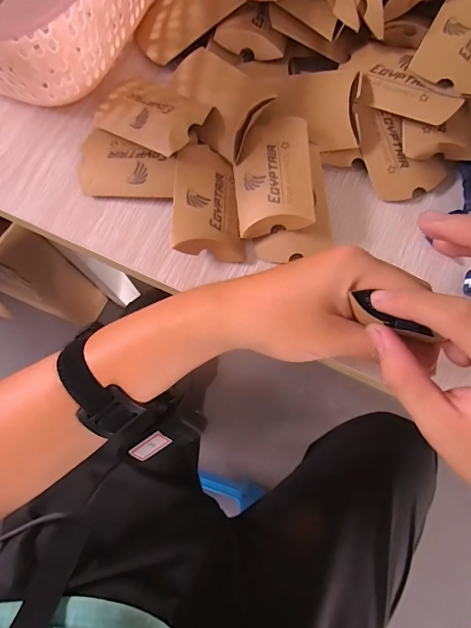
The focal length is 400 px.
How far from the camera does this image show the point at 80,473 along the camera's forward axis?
434 millimetres

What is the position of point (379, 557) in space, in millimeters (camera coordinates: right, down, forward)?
(154, 261, 429)

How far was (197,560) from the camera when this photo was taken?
1.372 ft

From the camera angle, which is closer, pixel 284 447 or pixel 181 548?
pixel 181 548

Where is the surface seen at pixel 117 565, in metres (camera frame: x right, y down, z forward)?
(-0.117, 0.249, 0.398)

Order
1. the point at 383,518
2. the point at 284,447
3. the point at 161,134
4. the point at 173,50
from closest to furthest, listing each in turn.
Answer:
1. the point at 161,134
2. the point at 173,50
3. the point at 383,518
4. the point at 284,447

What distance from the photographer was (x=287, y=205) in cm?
28.1

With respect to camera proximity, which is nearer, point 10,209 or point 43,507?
point 10,209

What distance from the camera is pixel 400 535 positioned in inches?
17.51

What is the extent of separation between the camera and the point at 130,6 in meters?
0.305

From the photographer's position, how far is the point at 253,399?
100.7cm

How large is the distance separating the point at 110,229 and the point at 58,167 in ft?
0.224

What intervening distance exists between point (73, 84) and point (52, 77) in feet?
0.067

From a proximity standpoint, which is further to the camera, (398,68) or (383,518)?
(383,518)

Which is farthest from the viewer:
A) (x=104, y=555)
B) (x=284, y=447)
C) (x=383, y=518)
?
(x=284, y=447)

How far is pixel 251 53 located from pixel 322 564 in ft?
1.596

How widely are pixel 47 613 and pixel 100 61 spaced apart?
473 millimetres

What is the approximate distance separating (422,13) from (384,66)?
0.162 ft

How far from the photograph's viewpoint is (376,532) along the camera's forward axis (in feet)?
1.426

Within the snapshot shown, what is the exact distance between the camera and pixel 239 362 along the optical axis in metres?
1.034

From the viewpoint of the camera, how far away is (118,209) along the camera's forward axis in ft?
1.008

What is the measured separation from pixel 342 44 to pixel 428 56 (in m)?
0.064

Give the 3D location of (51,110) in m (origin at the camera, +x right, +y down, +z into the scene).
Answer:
(-0.148, -0.163, 0.322)
